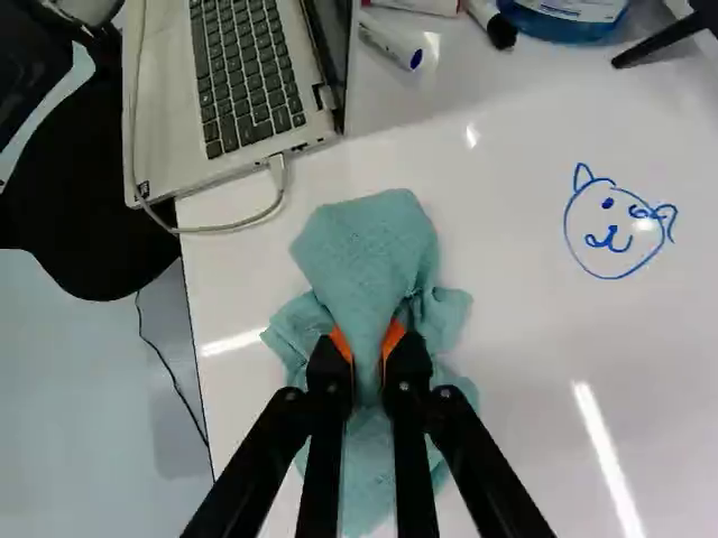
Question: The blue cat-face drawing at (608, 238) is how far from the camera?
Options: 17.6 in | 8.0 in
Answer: 8.0 in

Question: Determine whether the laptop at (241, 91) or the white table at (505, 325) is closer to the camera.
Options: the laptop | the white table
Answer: the white table

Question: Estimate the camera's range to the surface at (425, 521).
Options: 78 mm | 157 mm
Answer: 78 mm

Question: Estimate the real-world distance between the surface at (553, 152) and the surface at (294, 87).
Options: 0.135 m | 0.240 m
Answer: 0.240 m

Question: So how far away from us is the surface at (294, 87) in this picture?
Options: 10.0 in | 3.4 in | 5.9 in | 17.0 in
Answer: 10.0 in

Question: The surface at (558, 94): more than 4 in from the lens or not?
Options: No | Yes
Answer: Yes

